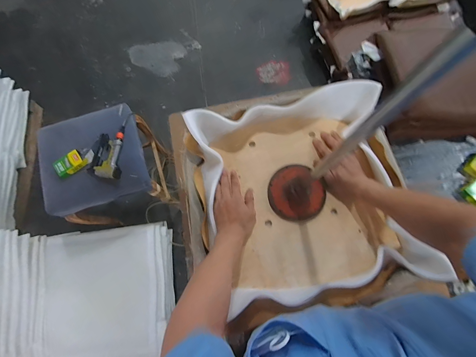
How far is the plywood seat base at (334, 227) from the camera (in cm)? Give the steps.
Edge pixels: (286, 118), (314, 284)
Physical size ~ 43.5 cm
Apparent size = sqrt((314 - 286)**2 + (284 - 118)**2) = 168 px
Focal length ~ 240 px
Depth = focal length * physical size / apparent size = 240 * 43.5 / 168 = 62.1 cm
